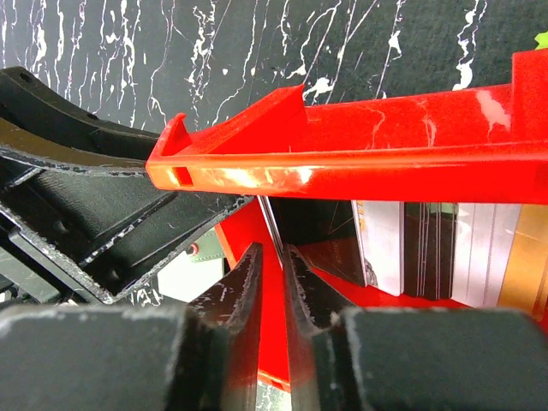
Q: How far from the camera would you say point (217, 275) is? (in cm) Digits only.
A: 26.1
Q: need distance point (159, 187) to point (217, 275)
(in cm) Digits only.
A: 16.2
Q: which one closer to camera, point (153, 73) or point (11, 116)?
A: point (11, 116)
Q: Point (55, 250) — depth? (in cm) Digits only.
A: 12.9
Q: Please compare point (219, 230) and point (104, 44) and say which is nearer to the camera.
A: point (219, 230)
Q: distance from camera to point (159, 187)? (in cm) Digits only.
A: 11.0
